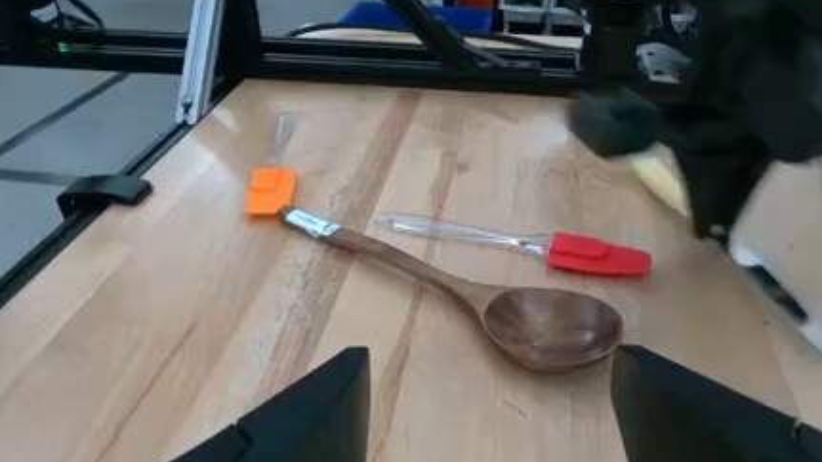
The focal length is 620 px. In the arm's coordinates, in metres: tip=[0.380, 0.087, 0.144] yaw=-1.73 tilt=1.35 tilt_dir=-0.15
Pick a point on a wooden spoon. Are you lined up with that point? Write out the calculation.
Wooden spoon: at (552, 327)
Going straight down, the gripper lands: below the image
Gap right in the image ≈ 0.047 m
Gap up in the image ≈ 0.160 m
Image right, in the arm's axes = (cos(yaw), sin(yaw)) = (cos(-1.73), sin(-1.73)) = (-0.159, -0.987)
Image up, in the arm's axes = (-sin(yaw), cos(yaw)) = (0.987, -0.159)
Move = gap right × image right + gap up × image up = 0.047 × (-0.159, -0.987) + 0.160 × (0.987, -0.159) = (0.150, -0.072) m
Target = tip + move = (0.380, 0.087) + (0.150, -0.072) = (0.530, 0.015) m
Distance to move = √(0.150² + (-0.072)²) = 0.166 m
Lined up (within 0.02 m)? 0.166 ≥ 0.02, so no
